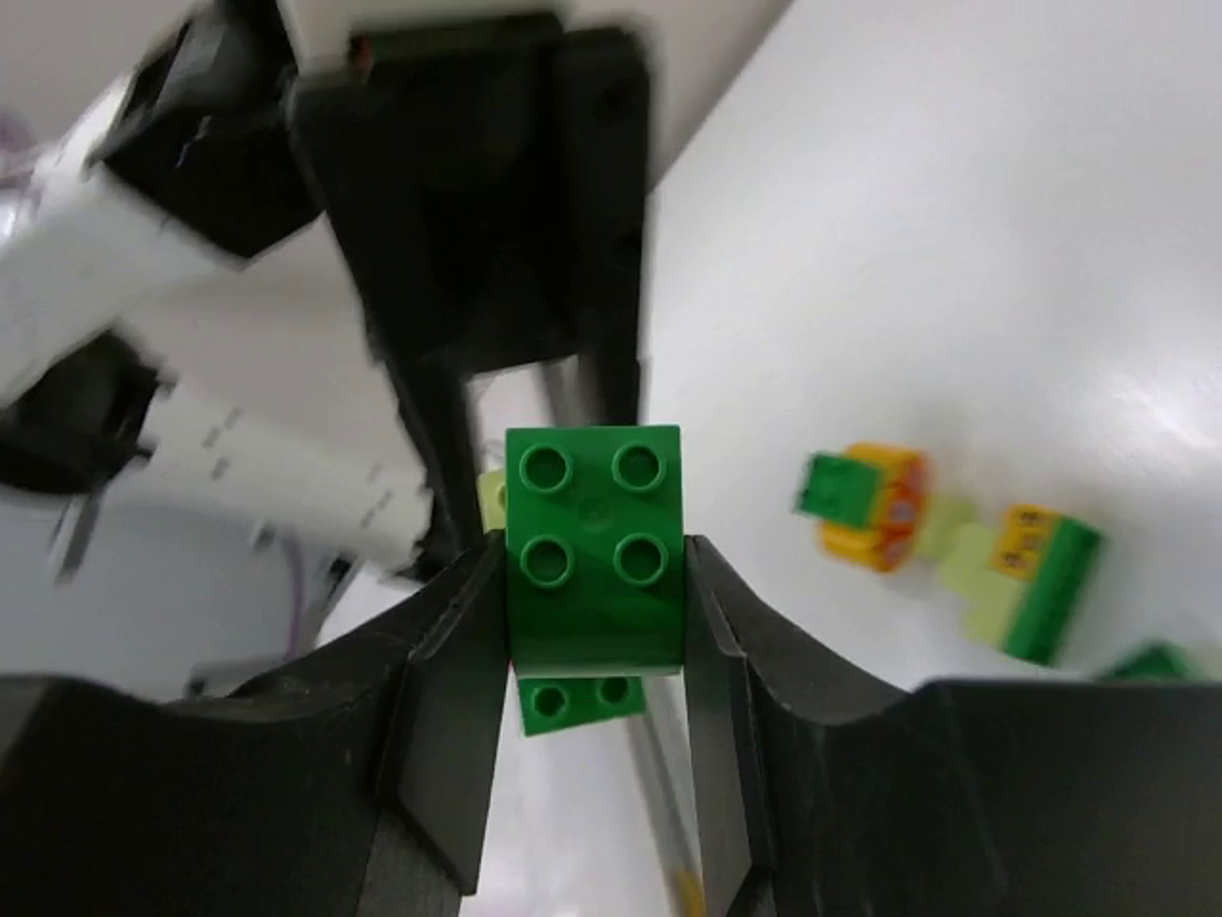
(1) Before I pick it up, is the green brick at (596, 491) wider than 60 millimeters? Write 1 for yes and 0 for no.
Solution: 0
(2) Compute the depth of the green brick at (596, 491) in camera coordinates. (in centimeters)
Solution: It's roughly 13.1 centimeters from the lens.
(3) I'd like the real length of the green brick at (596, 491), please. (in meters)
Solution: It measures roughly 0.043 meters.
